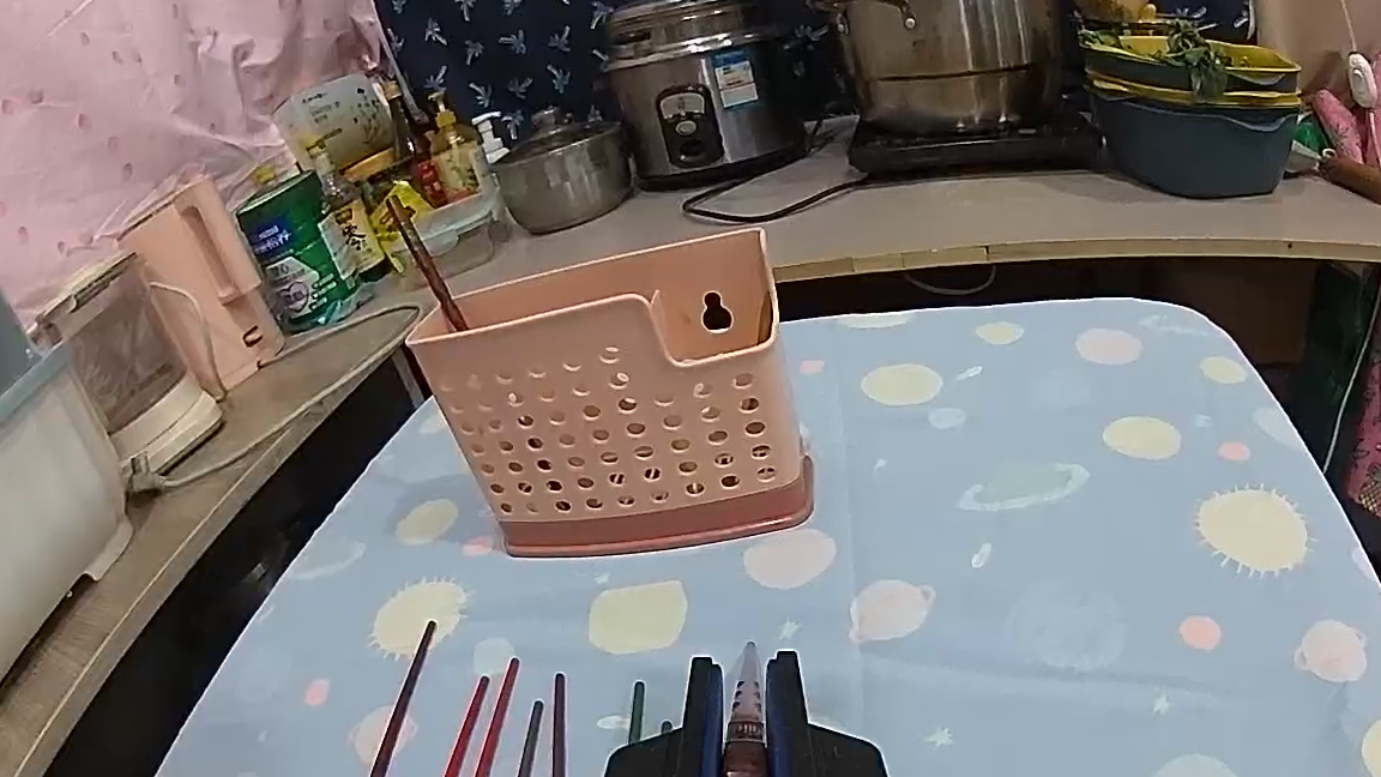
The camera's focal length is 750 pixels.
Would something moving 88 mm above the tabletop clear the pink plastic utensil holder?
no

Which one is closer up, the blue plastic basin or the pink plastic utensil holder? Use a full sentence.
For the blue plastic basin versus the pink plastic utensil holder, closer to the camera is the pink plastic utensil holder.

